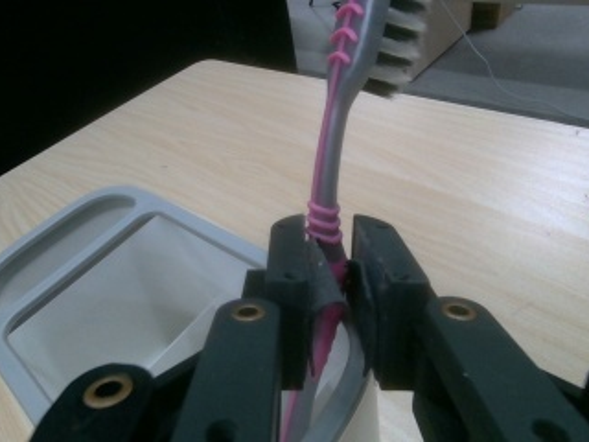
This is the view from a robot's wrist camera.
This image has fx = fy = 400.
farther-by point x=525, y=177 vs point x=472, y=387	9.4 inches
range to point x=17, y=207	15.5 inches
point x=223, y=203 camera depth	13.3 inches
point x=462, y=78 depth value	60.4 inches
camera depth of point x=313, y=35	82.8 inches
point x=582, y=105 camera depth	50.4 inches
